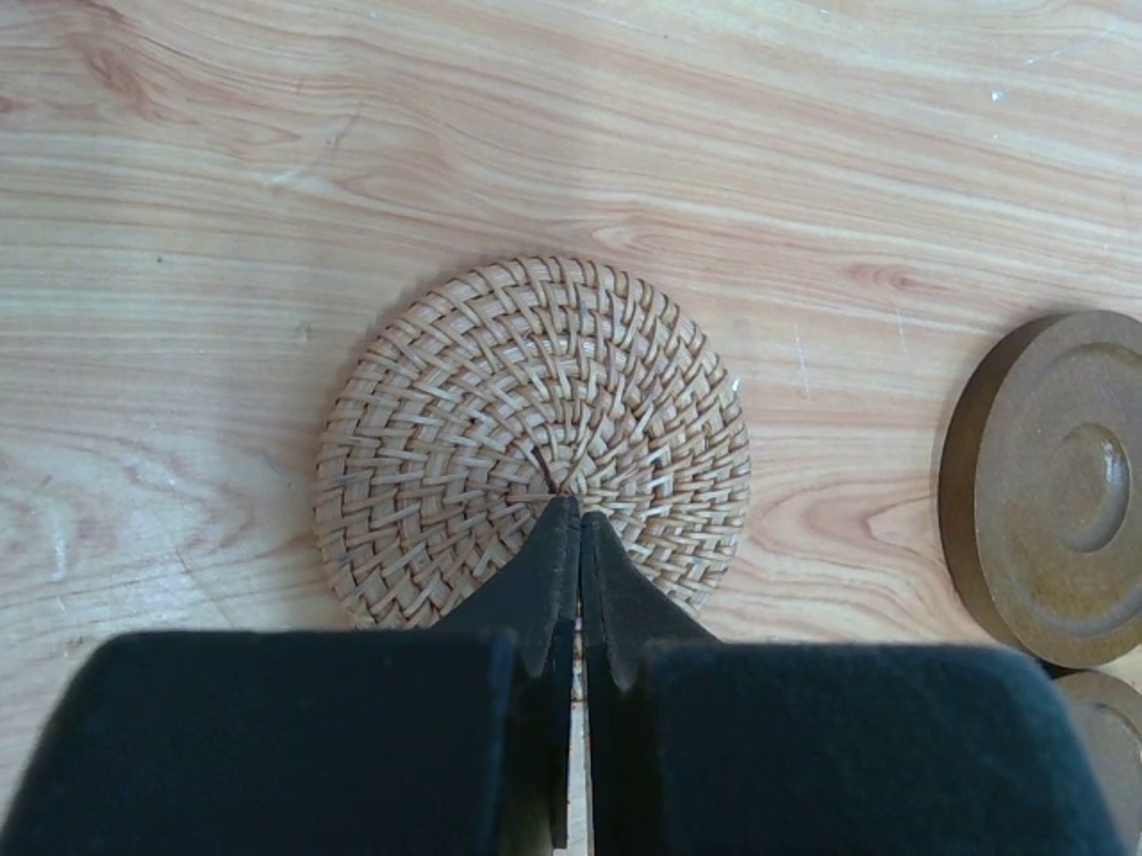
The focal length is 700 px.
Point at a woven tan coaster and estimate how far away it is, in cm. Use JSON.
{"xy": [529, 366], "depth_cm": 14.4}
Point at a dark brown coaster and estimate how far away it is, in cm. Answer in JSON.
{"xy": [1041, 503], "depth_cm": 20.4}
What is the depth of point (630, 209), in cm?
16.1
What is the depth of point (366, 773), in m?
0.03
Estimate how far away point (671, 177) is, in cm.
16.4
